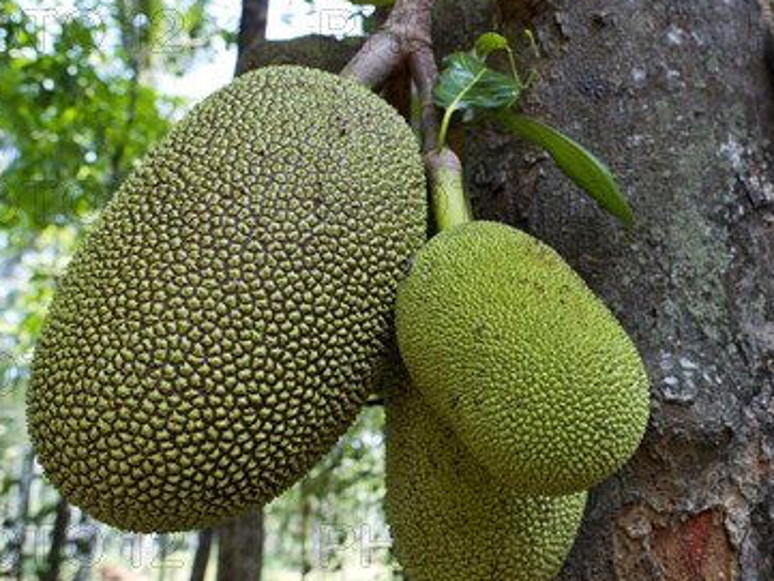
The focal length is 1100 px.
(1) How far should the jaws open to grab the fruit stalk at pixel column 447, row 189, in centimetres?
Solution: Approx. 2.6 cm.
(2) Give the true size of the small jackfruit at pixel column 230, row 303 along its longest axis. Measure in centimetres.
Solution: Approx. 32.3 cm.
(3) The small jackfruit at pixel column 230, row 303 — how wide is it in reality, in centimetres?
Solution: Approx. 20.5 cm.
